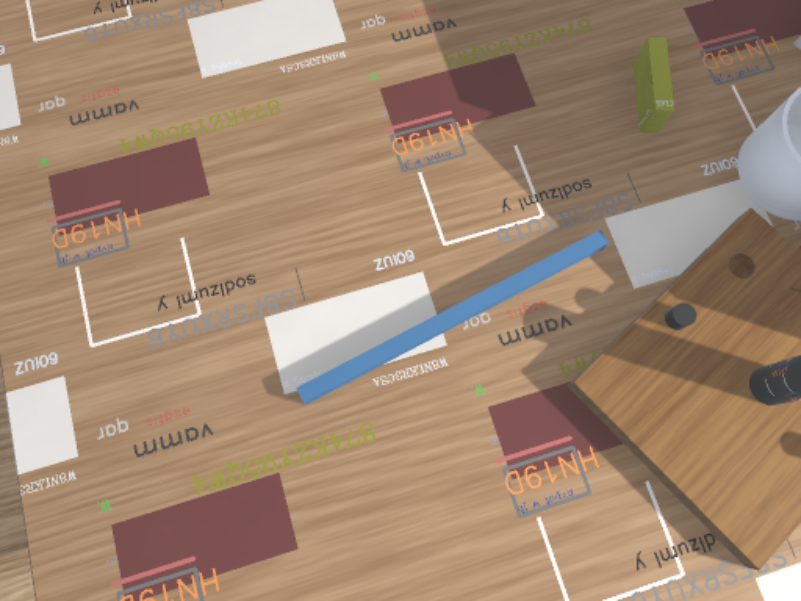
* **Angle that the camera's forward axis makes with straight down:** 15°
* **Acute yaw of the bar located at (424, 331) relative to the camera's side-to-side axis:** 28°
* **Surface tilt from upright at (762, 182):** 0°
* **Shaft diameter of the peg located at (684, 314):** 0.018 metres
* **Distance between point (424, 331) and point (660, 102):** 0.269 metres
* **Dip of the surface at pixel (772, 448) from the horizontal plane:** 0°
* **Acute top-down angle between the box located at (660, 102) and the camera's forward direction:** 1°
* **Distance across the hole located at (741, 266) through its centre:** 0.021 metres
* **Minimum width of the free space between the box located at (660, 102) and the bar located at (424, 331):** 0.106 metres
